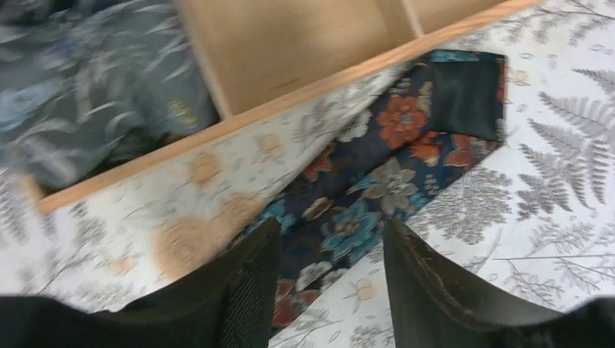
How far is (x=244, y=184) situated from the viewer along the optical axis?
0.920ft

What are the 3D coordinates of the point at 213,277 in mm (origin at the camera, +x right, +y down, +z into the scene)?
(-20, 22, 92)

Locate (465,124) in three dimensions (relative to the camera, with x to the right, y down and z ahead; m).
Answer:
(0.104, -0.033, 0.271)

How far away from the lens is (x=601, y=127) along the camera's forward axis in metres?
0.28

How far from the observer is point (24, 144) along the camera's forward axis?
0.20m

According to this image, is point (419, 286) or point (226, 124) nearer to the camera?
point (419, 286)

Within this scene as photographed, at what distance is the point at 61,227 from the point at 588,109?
14.25 inches

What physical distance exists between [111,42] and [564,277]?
0.32m

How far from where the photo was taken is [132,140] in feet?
0.79

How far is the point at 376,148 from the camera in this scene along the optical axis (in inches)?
10.87

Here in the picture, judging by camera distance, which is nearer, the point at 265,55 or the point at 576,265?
the point at 265,55

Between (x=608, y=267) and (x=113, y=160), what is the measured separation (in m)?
0.34

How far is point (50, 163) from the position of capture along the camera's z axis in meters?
0.21

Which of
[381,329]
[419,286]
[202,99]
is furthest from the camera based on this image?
[381,329]

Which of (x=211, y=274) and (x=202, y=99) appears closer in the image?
(x=211, y=274)

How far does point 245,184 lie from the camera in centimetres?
28.0

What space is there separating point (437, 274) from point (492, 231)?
0.22 m

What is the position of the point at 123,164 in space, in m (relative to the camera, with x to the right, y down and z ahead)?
(-0.101, -0.005, 0.241)

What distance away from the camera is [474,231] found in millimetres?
289

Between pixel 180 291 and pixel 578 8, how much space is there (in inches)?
12.39

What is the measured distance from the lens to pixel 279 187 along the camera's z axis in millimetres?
282

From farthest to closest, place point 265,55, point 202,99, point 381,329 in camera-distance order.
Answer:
point 381,329, point 265,55, point 202,99

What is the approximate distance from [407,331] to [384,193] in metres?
0.18
